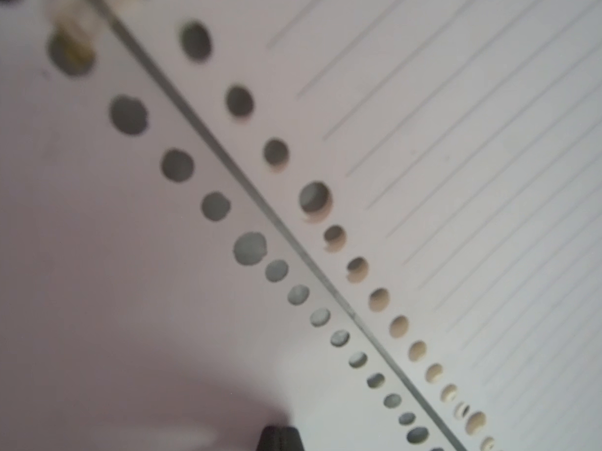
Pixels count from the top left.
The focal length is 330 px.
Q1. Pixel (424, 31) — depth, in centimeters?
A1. 6.5 cm

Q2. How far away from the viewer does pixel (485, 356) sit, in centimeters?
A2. 10.0 cm

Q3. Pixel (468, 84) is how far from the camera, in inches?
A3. 2.8 in

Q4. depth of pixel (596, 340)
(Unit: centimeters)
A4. 11.3 cm

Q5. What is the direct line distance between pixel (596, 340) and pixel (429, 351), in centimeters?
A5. 6.8 cm

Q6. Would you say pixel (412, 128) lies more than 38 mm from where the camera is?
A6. yes

